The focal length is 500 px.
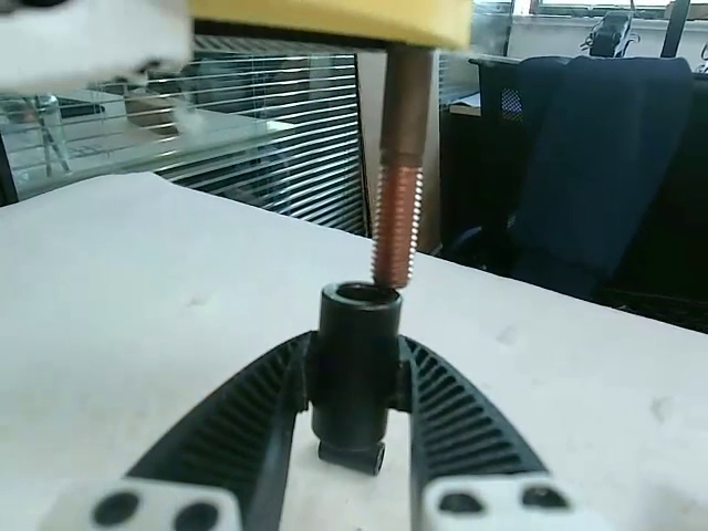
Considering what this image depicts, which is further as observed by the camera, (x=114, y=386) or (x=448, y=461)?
(x=114, y=386)

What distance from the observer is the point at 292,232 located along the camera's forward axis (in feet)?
1.95

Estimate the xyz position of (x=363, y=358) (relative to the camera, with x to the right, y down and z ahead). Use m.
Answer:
(0.000, 0.023, 0.122)

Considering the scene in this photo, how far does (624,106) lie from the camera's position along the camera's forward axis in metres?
0.48

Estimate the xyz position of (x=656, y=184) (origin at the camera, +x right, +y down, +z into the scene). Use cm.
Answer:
(29.8, -8.3, 51.1)

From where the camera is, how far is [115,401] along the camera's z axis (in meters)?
0.32

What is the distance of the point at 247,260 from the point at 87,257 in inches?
6.16

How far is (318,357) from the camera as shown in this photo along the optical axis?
127 millimetres

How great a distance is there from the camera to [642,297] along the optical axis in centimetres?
68.4

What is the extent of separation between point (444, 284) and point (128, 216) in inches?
15.66

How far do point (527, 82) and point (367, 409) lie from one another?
52.5cm

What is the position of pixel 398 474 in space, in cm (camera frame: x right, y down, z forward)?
(1.8, 11.2, 26.9)

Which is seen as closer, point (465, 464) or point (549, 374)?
point (465, 464)

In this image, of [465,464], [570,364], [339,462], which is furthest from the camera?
[570,364]

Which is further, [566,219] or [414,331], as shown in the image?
[566,219]

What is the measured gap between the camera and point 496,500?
0.08 meters

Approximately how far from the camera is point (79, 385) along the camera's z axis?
12.93 inches

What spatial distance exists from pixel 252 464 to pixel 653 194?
1.811 feet

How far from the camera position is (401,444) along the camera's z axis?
0.29 metres

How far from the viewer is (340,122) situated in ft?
4.96

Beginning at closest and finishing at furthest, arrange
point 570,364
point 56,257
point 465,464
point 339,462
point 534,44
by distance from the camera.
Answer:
point 465,464
point 339,462
point 570,364
point 56,257
point 534,44

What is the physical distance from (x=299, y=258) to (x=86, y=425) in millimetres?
270

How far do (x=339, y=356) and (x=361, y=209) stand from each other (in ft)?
5.19
